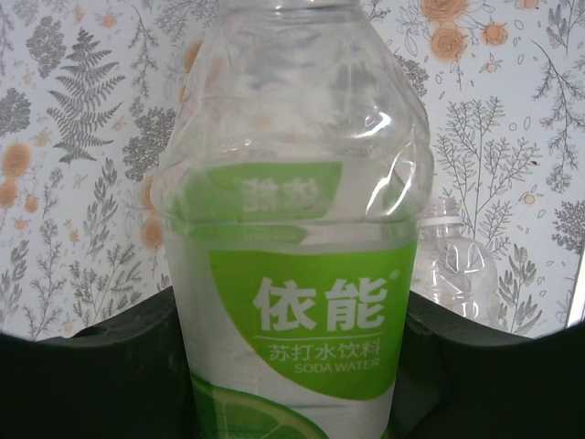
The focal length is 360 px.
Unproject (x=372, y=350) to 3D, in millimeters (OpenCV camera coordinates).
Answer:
(17, 27, 74)

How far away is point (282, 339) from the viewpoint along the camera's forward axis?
70mm

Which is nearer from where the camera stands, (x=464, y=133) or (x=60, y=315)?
(x=464, y=133)

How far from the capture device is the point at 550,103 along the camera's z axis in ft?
0.97

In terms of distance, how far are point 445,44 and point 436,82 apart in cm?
3.6

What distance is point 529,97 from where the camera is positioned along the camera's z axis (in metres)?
0.30

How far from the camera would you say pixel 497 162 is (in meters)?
0.30

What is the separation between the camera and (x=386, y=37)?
32.8cm

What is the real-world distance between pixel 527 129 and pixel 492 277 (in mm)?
128

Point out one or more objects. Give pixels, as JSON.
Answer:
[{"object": "plain clear bottle", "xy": [457, 270]}]

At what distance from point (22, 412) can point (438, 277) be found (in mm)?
306

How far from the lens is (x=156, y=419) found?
74mm

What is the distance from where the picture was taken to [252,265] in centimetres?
6.5

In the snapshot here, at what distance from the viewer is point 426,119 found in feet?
1.03

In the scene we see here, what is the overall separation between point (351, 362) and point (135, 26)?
0.44 metres

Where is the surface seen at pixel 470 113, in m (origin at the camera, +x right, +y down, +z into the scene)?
(0.157, -0.092, 0.308)

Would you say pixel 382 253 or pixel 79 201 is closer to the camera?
pixel 382 253

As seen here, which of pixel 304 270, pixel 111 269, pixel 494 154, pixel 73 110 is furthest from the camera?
pixel 73 110
